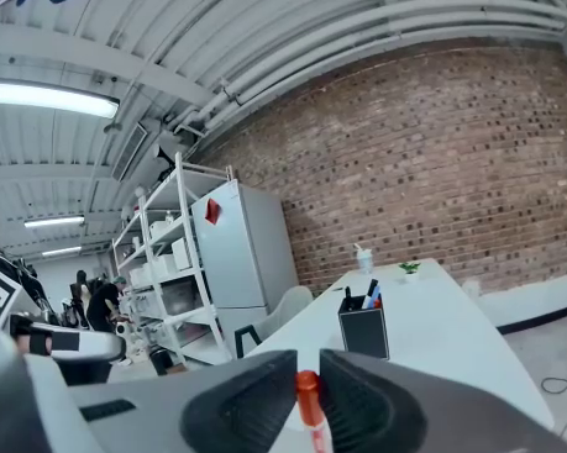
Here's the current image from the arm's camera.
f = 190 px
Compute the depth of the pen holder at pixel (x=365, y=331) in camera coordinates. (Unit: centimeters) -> Approximately 29.8 centimeters.
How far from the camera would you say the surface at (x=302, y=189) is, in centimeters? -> Somewhere near 166.0 centimeters.
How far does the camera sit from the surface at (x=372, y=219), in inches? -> About 52.8 inches.
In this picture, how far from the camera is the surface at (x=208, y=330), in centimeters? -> Maybe 226.2 centimeters.
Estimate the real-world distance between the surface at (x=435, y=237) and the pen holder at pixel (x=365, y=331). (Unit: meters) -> Roughly 1.232 meters in a straight line.
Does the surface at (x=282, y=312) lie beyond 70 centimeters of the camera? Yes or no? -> yes
